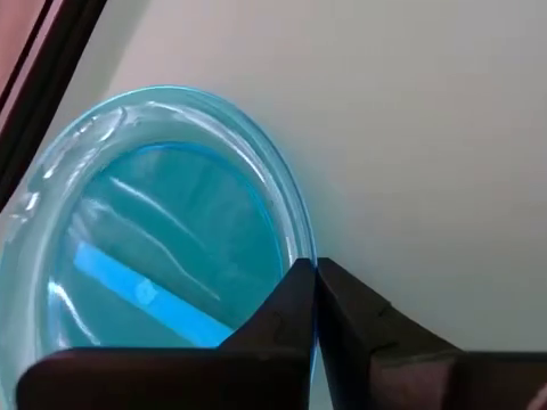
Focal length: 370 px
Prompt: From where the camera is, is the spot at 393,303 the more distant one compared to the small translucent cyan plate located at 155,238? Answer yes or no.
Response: no

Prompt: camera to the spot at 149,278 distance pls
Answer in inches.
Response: 6.1

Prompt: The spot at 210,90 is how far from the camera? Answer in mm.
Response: 161

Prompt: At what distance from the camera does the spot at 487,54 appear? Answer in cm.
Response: 11.5

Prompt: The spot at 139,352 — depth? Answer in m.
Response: 0.035

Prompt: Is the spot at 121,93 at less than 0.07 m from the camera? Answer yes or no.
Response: no

